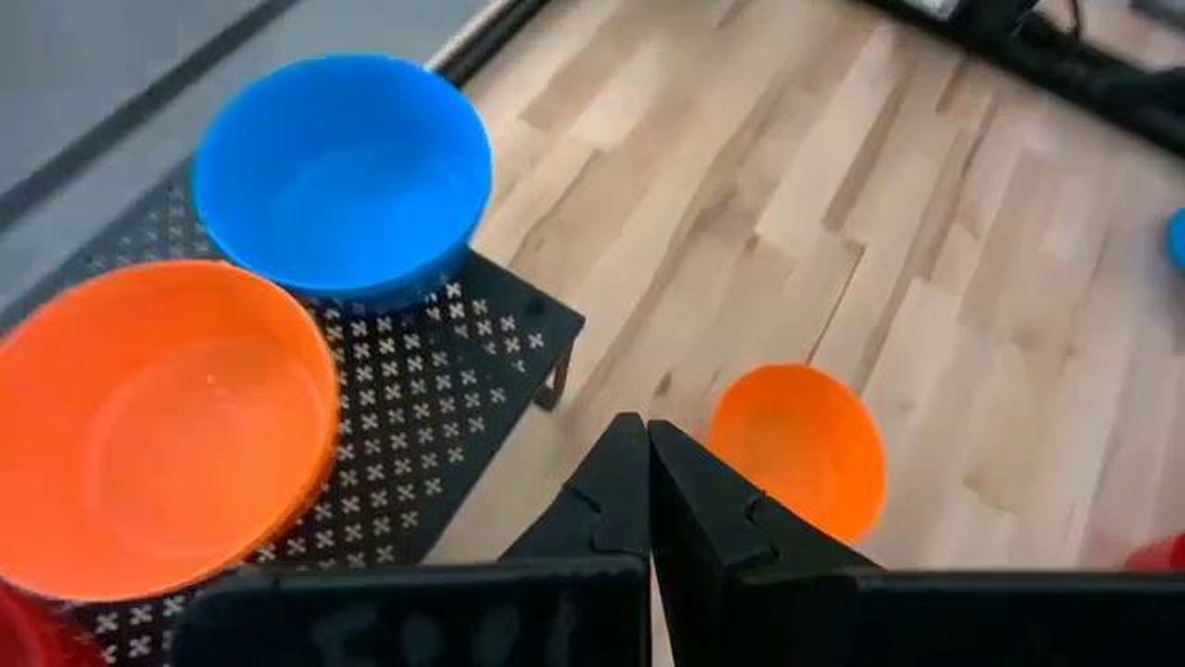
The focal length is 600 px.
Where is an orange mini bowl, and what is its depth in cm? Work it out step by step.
Location: (171, 378)
Edge pixels: (168, 262), (168, 590)
Apparent size = 590 − 262 = 328 px
Physical size ≈ 11.6 cm
Depth = focal length × physical size ÷ apparent size = 600 × 11.6 ÷ 328 = 21.2 cm
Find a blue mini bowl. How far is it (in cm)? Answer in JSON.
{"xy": [343, 160], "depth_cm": 29.3}
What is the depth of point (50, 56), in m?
1.50
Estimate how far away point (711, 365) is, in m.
0.44
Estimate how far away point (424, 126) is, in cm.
28.2
